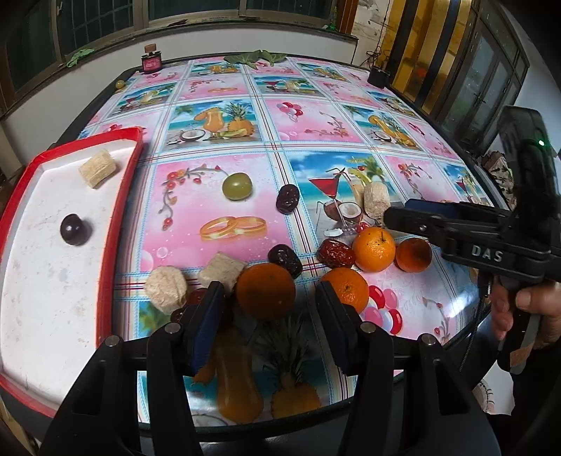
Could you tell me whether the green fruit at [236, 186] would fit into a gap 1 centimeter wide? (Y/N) N.
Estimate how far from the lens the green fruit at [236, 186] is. 17.9 centimeters.
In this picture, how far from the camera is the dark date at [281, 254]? 15.0 centimeters.
